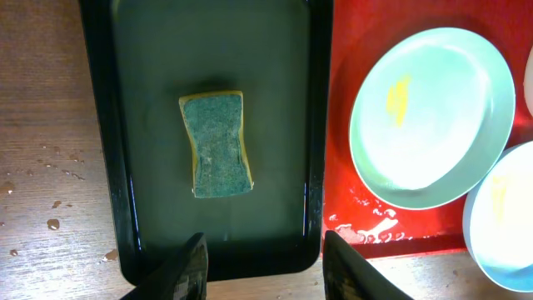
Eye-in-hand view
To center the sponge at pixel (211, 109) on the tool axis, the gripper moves 1.8in to the left and 0.1in up.
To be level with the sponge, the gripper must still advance 6.0in.
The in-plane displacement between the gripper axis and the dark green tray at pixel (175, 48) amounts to 3.2in to the left and 1.9in up.
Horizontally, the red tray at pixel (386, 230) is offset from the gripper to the right.
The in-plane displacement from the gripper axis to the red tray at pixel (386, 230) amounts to 5.6in to the right and 6.1in down.
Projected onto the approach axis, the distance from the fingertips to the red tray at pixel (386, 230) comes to 6.9in.
